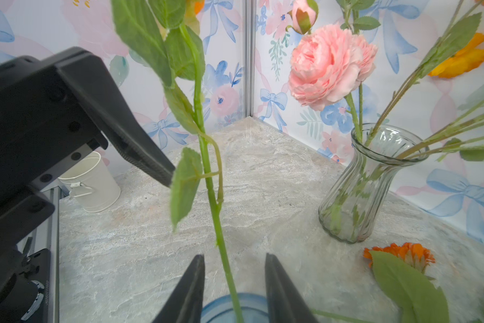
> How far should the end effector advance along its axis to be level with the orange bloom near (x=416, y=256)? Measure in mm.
146
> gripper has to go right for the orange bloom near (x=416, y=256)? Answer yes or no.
Yes.
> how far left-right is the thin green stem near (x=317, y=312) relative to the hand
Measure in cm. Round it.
3 to the right
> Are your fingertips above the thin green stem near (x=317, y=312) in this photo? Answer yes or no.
Yes.
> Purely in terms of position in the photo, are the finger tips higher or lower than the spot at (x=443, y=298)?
Higher.
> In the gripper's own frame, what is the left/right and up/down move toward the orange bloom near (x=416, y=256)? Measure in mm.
301 to the right, then 181 down
